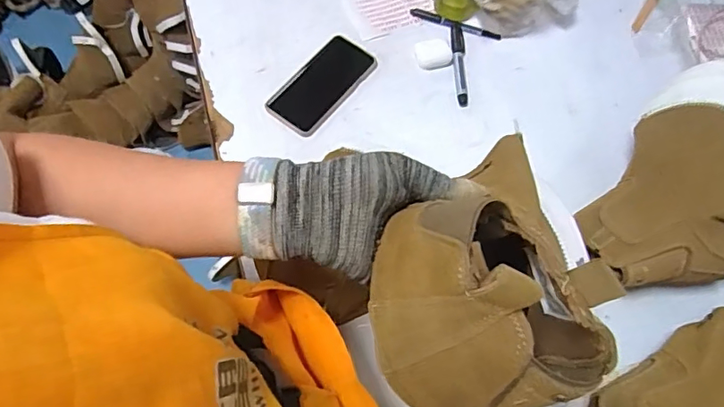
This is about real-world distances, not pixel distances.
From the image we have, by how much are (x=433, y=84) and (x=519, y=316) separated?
1.902ft

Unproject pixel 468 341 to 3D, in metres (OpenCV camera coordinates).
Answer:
(0.054, 0.070, 0.269)

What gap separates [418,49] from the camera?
2.627 feet

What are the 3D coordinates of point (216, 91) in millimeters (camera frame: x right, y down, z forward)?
(-205, -159, 770)

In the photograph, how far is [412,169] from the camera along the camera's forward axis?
33.9 centimetres

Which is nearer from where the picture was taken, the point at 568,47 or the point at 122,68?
the point at 568,47

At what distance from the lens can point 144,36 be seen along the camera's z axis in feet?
5.302

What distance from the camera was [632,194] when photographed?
622mm

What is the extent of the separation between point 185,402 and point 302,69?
595 mm

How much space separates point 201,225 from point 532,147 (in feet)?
1.773

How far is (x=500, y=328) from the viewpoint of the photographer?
254mm

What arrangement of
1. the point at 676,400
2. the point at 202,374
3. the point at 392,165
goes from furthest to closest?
the point at 676,400, the point at 392,165, the point at 202,374

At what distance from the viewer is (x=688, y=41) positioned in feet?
2.689

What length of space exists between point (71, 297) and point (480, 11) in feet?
2.452

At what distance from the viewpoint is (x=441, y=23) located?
2.720 feet

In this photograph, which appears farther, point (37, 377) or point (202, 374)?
point (202, 374)

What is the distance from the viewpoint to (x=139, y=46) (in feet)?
5.395

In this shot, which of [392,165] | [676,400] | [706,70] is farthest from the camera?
[706,70]

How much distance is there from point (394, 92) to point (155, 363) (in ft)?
1.959

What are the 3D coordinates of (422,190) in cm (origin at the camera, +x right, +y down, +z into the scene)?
(3.9, -0.8, 33.8)

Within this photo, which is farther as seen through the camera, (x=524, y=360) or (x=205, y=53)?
(x=205, y=53)

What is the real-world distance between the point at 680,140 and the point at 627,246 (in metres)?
0.144

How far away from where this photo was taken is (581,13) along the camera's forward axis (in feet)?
2.767
